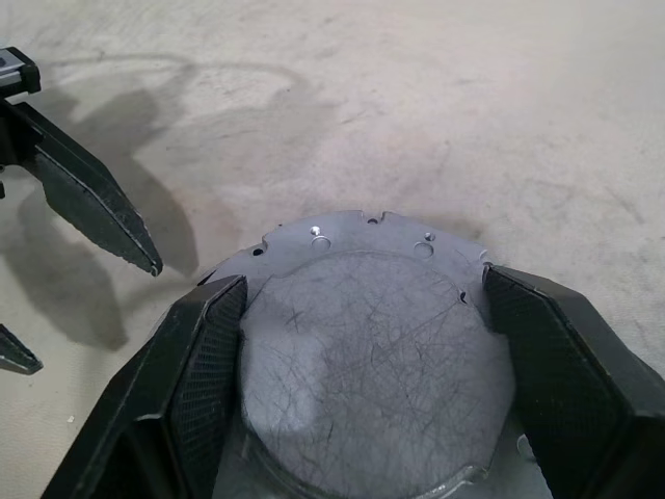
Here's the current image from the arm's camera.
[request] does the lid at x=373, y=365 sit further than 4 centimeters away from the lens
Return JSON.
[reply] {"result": true}
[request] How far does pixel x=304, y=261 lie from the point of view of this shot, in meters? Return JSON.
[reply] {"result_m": 0.111}
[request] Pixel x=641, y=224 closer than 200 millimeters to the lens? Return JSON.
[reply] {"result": true}
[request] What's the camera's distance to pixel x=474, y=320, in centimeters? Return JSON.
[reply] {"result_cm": 9.3}
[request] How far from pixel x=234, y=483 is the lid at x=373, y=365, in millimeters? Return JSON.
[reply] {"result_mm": 36}
